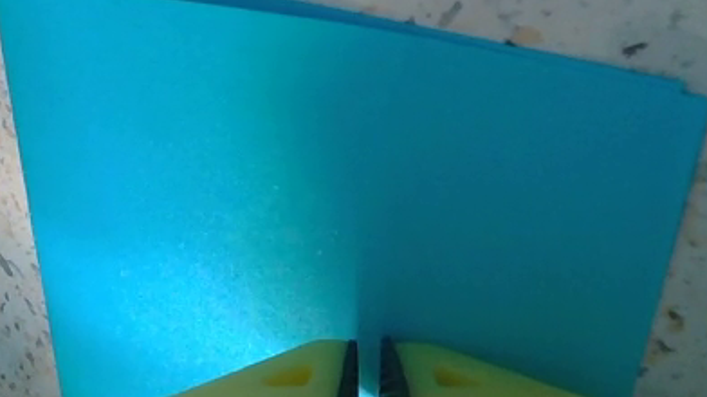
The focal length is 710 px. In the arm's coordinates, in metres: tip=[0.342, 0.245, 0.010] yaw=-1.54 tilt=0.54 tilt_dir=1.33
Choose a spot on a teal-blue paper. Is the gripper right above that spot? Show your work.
Teal-blue paper: pixel (264, 175)
Spot straight below the gripper: (372, 374)
Gap right in the picture: about -0.014 m
Gap up in the picture: about 0.026 m
Picture right, in the arm's axes = (cos(yaw), sin(yaw)) = (cos(-1.54), sin(-1.54)) = (0.031, -1.000)
Picture up, in the arm's axes = (-sin(yaw), cos(yaw)) = (1.000, 0.031)
Move = gap right * picture right + gap up * picture up = -0.014 * (0.031, -1.000) + 0.026 * (1.000, 0.031) = (0.026, 0.015) m
New position = tip + move = (0.342, 0.245) + (0.026, 0.015) = (0.368, 0.260) m
Length of the move = sqrt(0.026^2 + 0.015^2) = 0.030 m
Lined up (within 0.02 m)? 0.030 >= 0.02, so no
